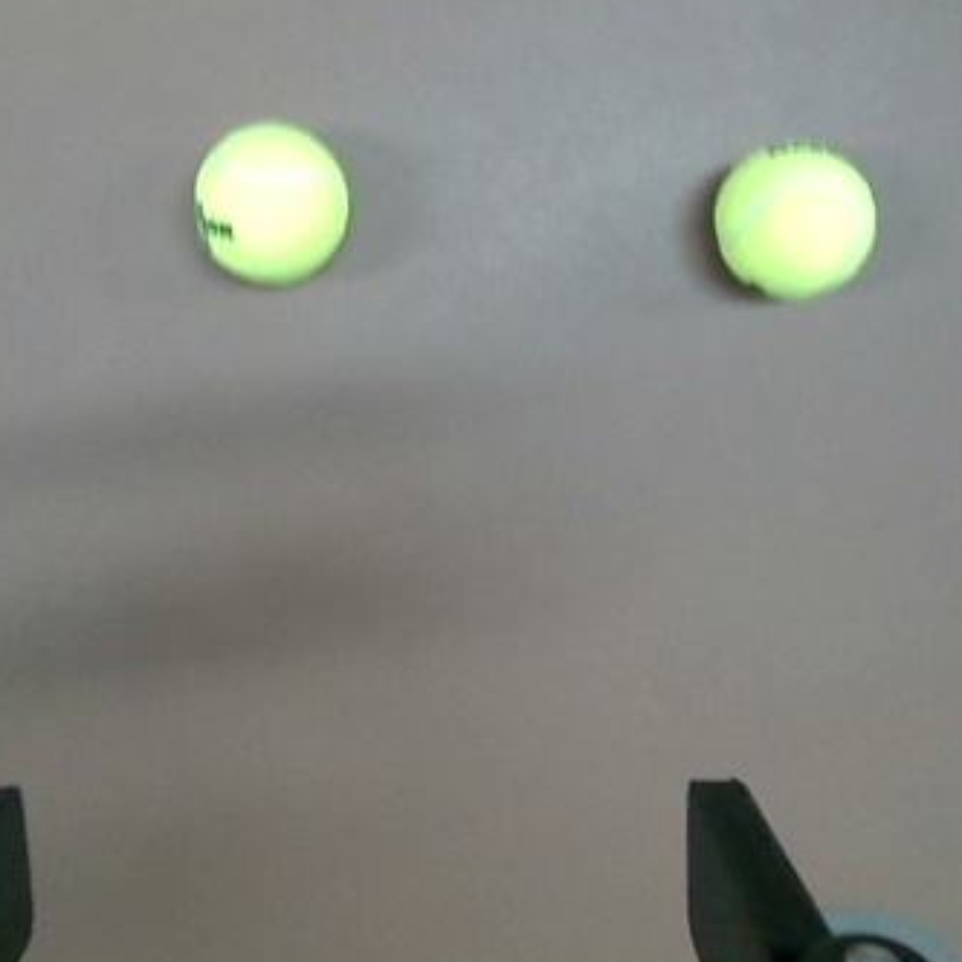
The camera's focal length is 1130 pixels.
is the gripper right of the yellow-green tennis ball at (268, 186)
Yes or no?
yes
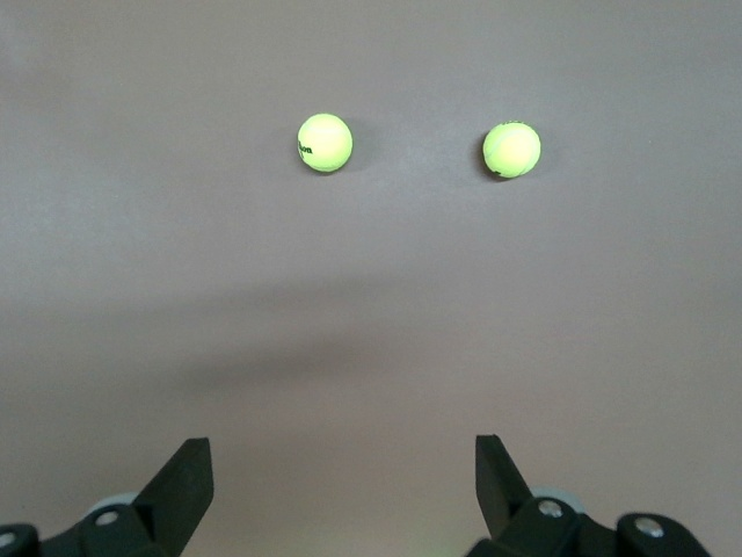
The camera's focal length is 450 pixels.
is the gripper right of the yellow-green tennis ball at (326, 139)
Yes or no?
yes
